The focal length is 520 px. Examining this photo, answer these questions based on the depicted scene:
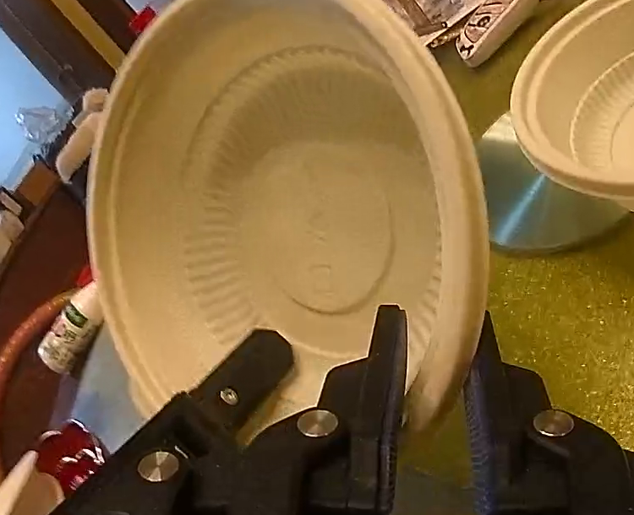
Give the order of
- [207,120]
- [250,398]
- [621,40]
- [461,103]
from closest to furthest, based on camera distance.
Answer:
[250,398] < [207,120] < [621,40] < [461,103]

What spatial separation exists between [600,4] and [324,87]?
0.519ft

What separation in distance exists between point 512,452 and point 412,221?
88 mm

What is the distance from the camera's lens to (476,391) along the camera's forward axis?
92 mm

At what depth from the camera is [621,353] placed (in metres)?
0.164

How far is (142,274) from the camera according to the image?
186 mm

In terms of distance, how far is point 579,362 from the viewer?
0.575 ft

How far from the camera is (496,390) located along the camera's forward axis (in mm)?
89

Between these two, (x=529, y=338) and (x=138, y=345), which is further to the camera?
(x=529, y=338)

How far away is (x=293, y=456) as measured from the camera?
0.259 ft

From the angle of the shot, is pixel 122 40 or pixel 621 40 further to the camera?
pixel 122 40

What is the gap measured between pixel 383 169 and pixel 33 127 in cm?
152.6

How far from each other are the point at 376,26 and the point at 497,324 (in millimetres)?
149

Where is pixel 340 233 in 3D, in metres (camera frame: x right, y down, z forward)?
(0.008, -0.008, 0.171)

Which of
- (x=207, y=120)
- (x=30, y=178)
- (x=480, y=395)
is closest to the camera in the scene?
(x=480, y=395)

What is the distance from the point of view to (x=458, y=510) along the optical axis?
19.1 cm

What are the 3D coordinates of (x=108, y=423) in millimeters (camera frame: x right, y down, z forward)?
(-187, 147, 417)

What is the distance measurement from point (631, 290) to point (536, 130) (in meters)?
0.074

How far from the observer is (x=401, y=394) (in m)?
0.097

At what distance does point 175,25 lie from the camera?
15.2 centimetres

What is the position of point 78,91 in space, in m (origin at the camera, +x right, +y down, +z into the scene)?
(-0.857, -0.533, 1.613)

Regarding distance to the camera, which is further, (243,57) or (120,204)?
(120,204)
